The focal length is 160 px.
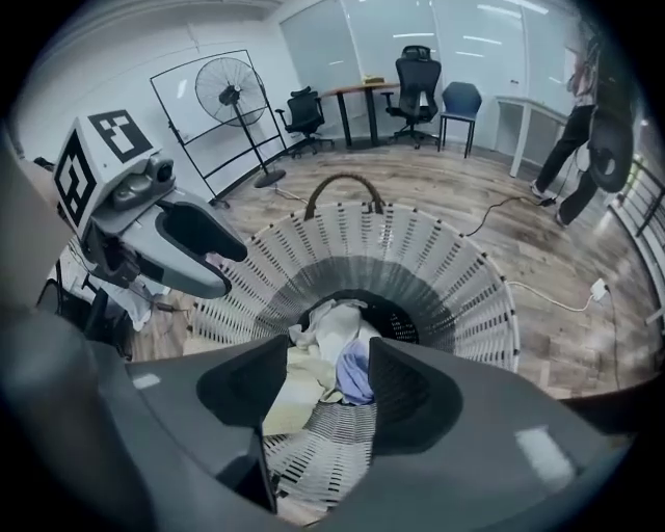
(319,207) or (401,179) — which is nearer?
(319,207)

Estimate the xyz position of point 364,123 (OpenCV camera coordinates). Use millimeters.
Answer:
(518, -2121, 1920)

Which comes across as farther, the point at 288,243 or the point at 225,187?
the point at 225,187

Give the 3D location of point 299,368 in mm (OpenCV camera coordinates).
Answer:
(-61, 213, 272)

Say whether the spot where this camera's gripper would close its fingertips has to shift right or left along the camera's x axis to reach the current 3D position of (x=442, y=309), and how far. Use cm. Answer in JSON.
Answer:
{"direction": "right", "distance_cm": 22.3}

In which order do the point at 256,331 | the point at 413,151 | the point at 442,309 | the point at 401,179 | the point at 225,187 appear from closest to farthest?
the point at 442,309
the point at 256,331
the point at 401,179
the point at 413,151
the point at 225,187

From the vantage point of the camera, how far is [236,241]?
16.4 centimetres

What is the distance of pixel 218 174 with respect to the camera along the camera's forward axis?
5.480 ft

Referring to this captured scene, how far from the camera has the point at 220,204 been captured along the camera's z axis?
1681mm

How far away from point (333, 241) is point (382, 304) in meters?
0.27

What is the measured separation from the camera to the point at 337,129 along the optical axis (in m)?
2.21

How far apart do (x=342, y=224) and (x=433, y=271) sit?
0.19m

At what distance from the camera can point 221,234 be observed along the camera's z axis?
0.508 feet

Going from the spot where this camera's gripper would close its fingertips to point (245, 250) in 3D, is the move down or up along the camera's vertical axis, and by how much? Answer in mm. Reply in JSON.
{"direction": "up", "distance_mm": 65}

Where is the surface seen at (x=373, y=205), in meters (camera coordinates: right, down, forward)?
(0.070, -0.091, 0.241)

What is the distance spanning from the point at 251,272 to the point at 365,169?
1.36 metres

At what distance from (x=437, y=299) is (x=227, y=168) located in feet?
8.45

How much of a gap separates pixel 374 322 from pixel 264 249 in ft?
1.28

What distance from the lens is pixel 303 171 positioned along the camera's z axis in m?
1.56

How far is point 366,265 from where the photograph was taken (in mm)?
359

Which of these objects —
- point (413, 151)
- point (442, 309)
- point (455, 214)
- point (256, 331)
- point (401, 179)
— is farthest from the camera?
point (413, 151)

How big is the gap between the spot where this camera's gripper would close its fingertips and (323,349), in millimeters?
258

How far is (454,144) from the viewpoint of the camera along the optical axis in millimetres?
1395

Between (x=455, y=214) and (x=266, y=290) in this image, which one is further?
(x=455, y=214)

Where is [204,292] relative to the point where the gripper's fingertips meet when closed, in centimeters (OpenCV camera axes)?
(-9.8, -2.7, 0.2)

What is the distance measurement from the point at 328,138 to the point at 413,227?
3051 mm

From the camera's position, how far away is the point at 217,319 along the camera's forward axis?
22.4 cm
